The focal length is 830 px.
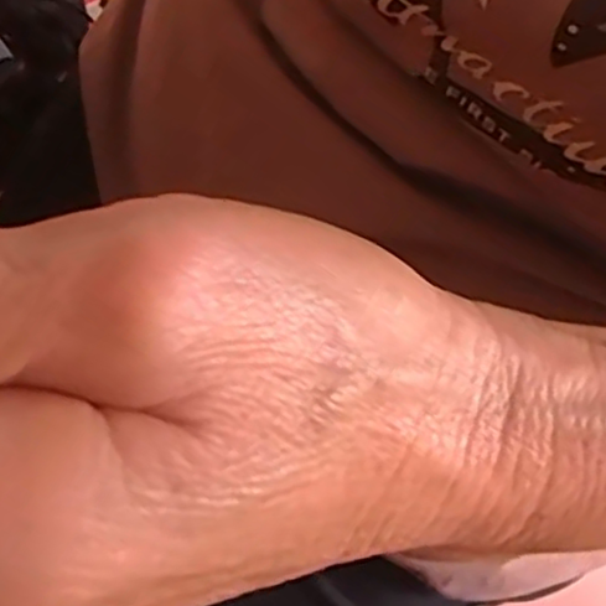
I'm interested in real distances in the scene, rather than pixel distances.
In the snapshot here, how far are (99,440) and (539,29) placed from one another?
0.128 metres

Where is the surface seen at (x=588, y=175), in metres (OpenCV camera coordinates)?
(0.063, -0.028, 0.196)

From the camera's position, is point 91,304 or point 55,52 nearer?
point 91,304

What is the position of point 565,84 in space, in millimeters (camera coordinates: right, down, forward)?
(53, -45, 180)

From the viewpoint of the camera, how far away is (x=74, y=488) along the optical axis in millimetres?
86

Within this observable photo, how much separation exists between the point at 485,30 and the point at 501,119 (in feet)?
0.087

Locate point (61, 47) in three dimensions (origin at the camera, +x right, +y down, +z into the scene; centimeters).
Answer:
(-19.6, -20.6, 65.5)

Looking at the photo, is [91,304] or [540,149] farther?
[540,149]

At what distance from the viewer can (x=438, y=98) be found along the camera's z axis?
216 mm

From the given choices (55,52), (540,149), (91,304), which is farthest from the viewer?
(55,52)

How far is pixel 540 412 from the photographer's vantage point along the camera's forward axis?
125 mm

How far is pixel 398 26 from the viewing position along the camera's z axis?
20.7cm

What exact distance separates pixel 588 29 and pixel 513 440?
0.278ft

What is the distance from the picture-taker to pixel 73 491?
8.6 centimetres

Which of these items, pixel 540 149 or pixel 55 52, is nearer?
pixel 540 149

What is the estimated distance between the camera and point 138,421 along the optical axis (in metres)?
0.090

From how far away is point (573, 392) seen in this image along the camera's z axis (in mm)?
128

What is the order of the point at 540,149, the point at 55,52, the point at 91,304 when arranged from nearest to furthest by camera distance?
the point at 91,304, the point at 540,149, the point at 55,52

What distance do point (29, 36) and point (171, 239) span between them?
2.036 feet

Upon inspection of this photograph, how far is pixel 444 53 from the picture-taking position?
20.4cm

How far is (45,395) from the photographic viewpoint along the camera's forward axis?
92 mm

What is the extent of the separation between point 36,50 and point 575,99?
56.2cm

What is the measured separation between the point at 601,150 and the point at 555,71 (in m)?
0.021
